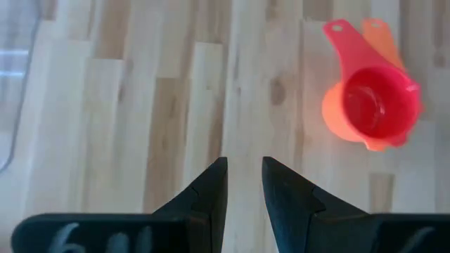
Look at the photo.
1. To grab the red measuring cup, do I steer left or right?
Right
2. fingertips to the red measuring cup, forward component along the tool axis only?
Around 17.3 centimeters
